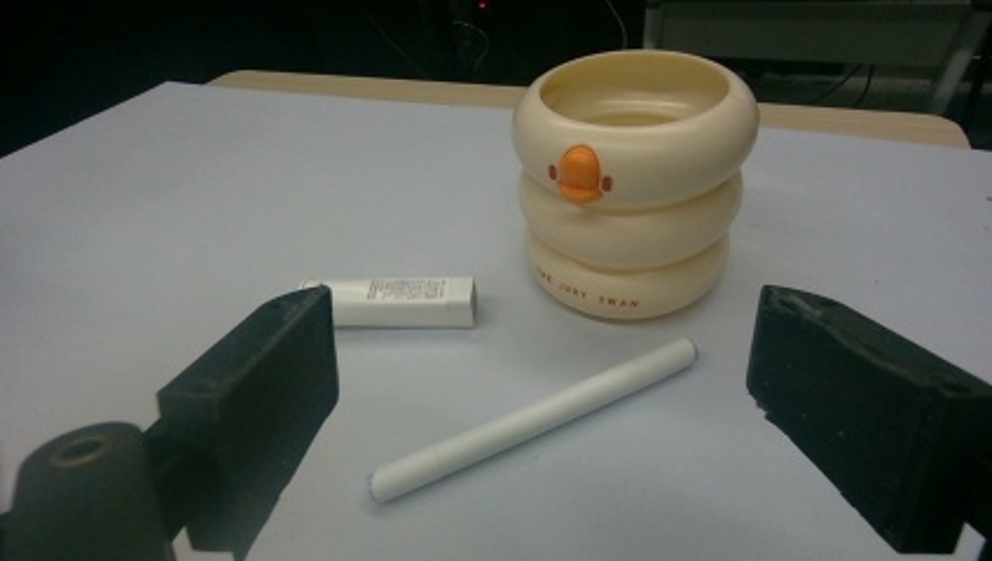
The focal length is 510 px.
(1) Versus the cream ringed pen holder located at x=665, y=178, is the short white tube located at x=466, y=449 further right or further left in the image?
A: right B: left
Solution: B: left
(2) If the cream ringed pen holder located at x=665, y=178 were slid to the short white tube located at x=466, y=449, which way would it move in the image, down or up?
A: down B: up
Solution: A: down
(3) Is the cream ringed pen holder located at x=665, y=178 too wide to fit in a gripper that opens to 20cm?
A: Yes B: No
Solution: B: No
